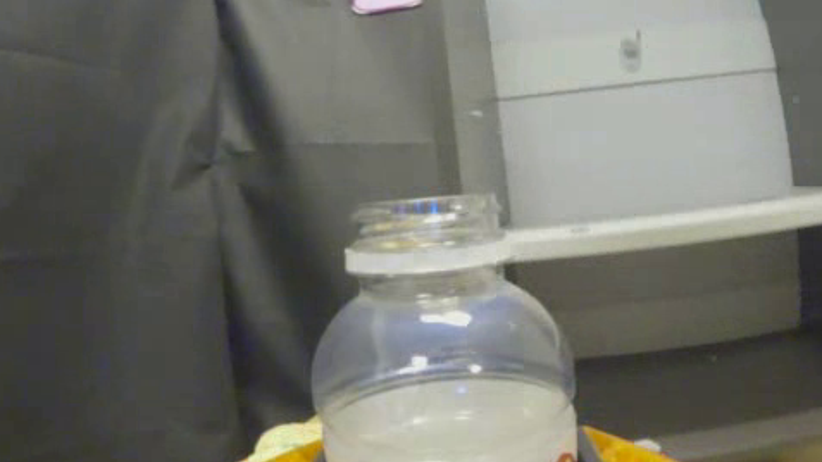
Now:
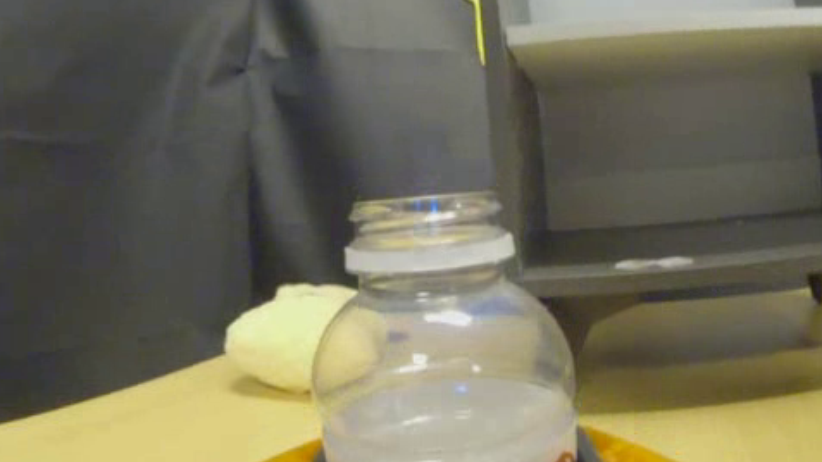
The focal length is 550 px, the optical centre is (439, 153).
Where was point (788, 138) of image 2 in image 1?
[769, 263]
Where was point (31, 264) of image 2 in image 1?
[17, 379]
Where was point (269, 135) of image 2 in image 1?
[239, 233]
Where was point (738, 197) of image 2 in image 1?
[715, 324]
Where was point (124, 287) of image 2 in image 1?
[109, 393]
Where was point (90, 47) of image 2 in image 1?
[49, 154]
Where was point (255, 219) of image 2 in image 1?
[234, 325]
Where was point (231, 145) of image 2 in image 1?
[202, 244]
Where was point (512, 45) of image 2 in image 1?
hidden
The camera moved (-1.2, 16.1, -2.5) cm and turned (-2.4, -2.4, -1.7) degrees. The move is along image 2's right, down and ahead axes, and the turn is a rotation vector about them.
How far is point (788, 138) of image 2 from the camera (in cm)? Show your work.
Same point in image 1: (769, 263)
Lens distortion: too large to triangulate
Depth ≈ 58.2 cm
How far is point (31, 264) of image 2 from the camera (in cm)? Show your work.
Same point in image 1: (17, 379)
Lens distortion: too large to triangulate
Depth ≈ 67.2 cm
